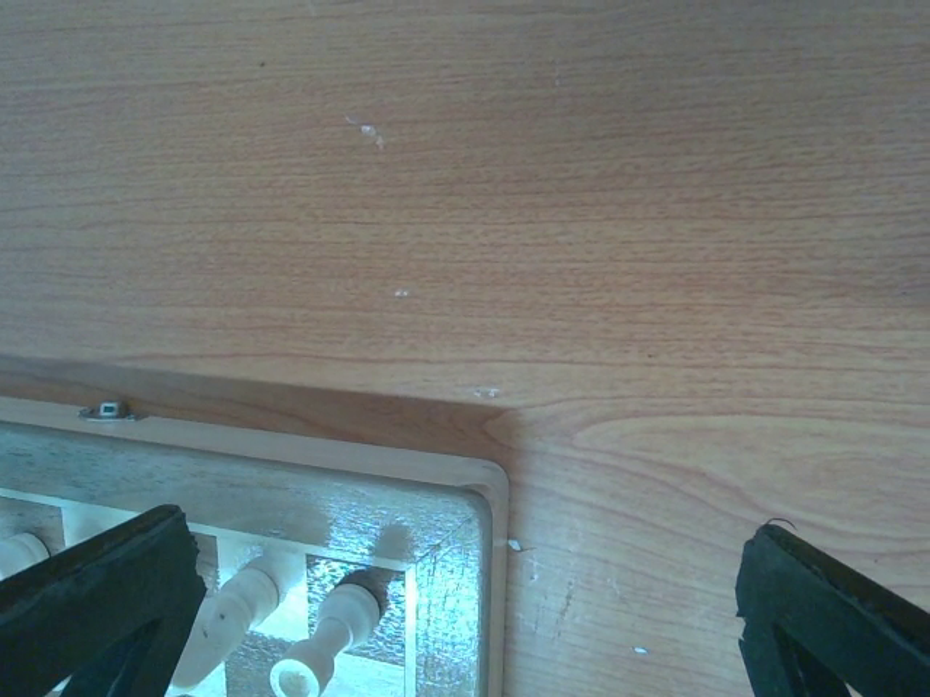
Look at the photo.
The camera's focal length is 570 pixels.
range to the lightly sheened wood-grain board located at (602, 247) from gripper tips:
0.089 metres.
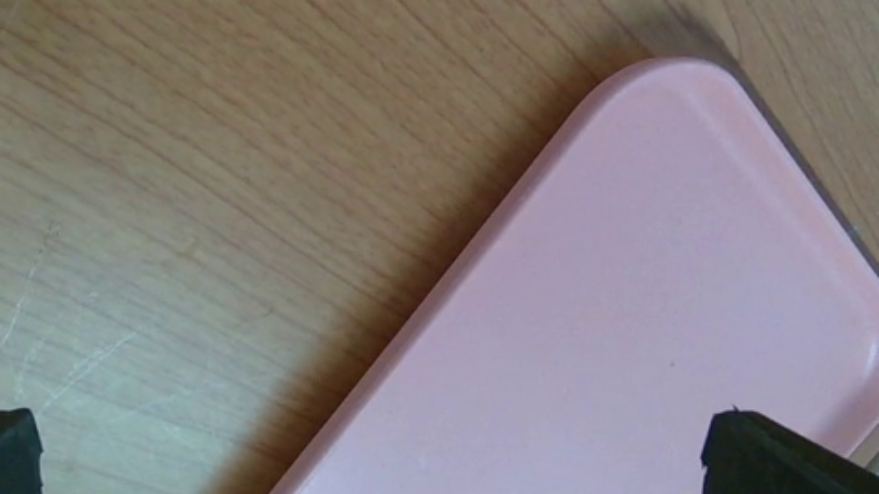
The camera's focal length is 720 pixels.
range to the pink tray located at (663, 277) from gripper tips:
0.158 metres.
